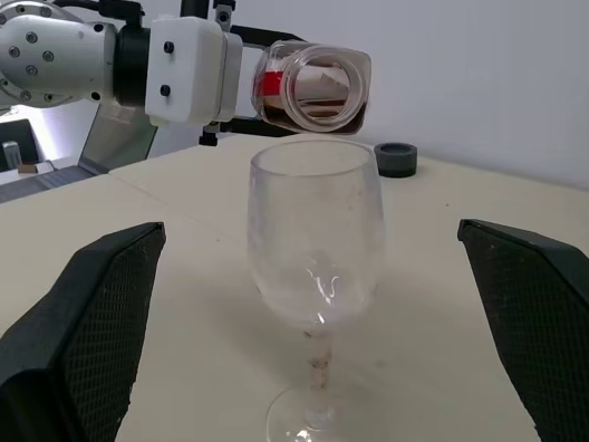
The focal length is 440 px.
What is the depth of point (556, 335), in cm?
6.9
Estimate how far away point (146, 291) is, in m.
0.088
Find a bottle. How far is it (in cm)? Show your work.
Location: (310, 87)
Edge pixels: (253, 81), (369, 93)
Span in pixels = sqrt((369 - 253)**2 + (93 - 81)**2) = 117 px
Real span ~ 5.8 cm
Distance from the camera = focal length * real span / span in pixels = 440 * 5.8 / 117 = 21.8 cm
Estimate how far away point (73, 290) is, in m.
0.067
